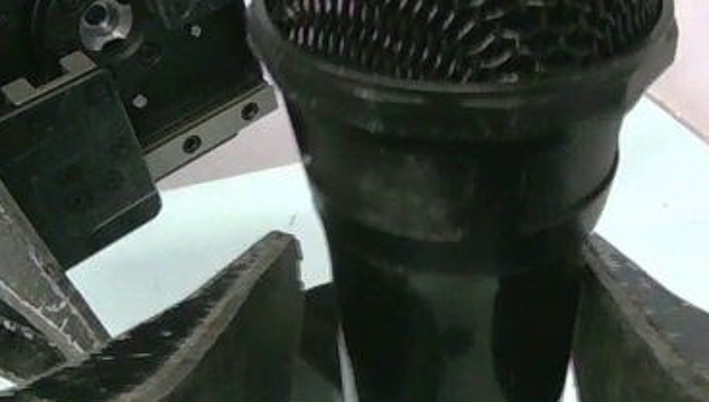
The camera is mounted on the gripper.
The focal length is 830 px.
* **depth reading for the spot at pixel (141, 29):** 223 millimetres.
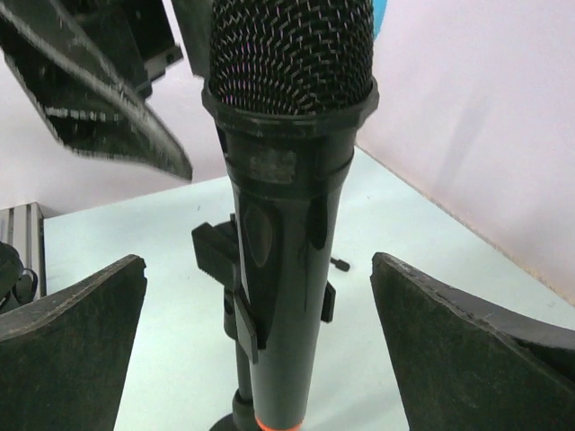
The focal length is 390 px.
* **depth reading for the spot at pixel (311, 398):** 457 millimetres.
